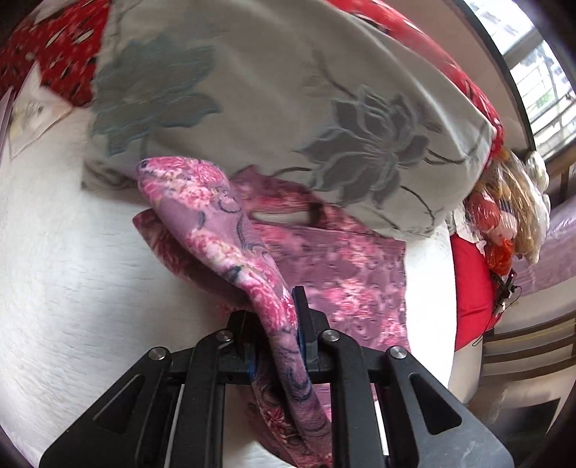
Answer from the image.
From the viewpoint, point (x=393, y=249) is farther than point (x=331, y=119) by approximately 0.128 m.
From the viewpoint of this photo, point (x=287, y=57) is 0.163 m away.
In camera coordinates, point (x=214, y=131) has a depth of 0.203 m.
